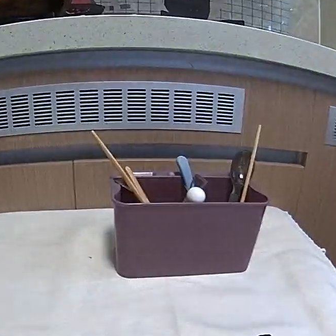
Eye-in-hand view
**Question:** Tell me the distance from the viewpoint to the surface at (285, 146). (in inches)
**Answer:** 22.7 inches

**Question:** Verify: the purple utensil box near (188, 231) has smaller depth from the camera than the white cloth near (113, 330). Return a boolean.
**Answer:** false

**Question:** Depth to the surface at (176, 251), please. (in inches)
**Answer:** 14.4 inches

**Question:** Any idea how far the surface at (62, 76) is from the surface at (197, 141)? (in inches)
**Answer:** 9.6 inches

